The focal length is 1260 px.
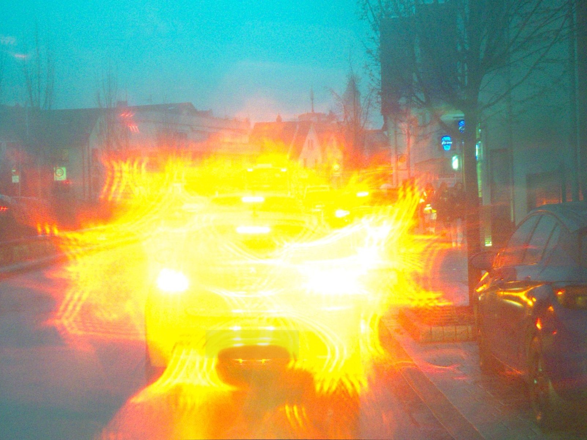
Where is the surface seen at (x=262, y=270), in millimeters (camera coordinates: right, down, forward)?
(-233, 375, 9451)

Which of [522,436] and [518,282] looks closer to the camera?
[522,436]

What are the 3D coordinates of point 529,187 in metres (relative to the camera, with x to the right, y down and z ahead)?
(5.40, -0.73, 28.87)

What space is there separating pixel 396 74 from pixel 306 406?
19.8ft

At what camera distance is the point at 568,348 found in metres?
7.50

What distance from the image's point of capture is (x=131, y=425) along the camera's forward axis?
882 centimetres

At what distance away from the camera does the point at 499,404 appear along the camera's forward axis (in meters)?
9.43

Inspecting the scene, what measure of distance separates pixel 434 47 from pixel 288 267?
4528mm

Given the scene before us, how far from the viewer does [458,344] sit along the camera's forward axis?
13.1 metres

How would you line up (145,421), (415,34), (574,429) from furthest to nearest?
1. (415,34)
2. (145,421)
3. (574,429)

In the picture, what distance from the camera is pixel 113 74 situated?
49.7m

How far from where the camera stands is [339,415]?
9869 mm

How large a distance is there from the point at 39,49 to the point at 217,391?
27.7 m

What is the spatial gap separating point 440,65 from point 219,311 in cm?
553

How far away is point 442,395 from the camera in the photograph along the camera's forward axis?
33.4 ft

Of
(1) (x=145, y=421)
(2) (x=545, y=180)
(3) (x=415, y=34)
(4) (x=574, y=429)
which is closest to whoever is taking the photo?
(4) (x=574, y=429)

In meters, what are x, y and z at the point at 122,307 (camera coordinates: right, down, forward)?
(-1.29, 0.66, 9.44)

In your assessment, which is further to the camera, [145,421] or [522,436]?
[145,421]

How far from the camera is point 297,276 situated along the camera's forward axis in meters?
9.50

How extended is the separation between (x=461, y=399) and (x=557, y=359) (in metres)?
2.22

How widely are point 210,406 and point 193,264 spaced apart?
3.50 ft

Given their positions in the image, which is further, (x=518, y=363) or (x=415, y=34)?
(x=415, y=34)

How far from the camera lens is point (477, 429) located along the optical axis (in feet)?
28.2
